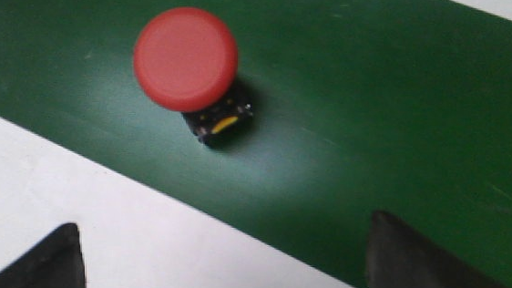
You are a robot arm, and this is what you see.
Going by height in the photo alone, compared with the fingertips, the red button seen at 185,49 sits higher.
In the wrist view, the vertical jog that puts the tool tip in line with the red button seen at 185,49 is 1.6 in up.
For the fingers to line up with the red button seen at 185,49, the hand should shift 0.6 in to the left.
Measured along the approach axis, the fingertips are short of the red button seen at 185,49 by 2.6 in.
